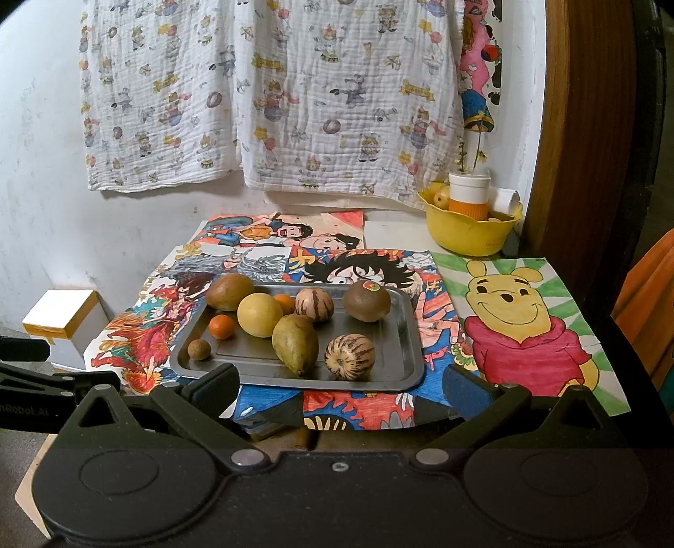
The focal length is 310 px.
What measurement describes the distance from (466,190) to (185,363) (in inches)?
21.12

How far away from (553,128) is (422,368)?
53.3cm

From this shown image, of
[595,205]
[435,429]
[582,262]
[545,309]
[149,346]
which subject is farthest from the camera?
[582,262]

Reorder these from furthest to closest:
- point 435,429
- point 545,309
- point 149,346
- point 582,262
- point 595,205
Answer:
point 582,262 > point 595,205 > point 545,309 > point 149,346 > point 435,429

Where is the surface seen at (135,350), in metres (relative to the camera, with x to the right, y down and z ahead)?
(-0.289, 0.084, 0.371)

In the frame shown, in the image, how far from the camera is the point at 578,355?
0.351m

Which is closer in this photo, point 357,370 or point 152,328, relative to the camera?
point 357,370

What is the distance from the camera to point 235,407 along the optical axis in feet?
1.009

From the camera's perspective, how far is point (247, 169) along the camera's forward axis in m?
0.605

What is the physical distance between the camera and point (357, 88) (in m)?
0.537

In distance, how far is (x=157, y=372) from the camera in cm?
34.4

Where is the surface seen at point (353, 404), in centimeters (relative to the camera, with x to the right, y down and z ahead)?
(1.3, 12.1, 31.9)

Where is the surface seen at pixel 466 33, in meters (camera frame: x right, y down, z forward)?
(0.259, -0.533, 0.450)

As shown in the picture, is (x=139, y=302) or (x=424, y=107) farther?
(x=424, y=107)

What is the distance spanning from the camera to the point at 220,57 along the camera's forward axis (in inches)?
19.41

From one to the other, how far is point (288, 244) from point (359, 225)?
171 millimetres

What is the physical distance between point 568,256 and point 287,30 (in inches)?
30.32

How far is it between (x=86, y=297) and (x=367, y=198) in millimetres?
1028

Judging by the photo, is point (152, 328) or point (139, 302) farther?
point (139, 302)

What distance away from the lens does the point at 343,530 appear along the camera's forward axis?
1.48 inches

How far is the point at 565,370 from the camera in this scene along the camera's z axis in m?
0.335

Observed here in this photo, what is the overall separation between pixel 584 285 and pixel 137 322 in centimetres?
94.4

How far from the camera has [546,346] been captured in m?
0.376
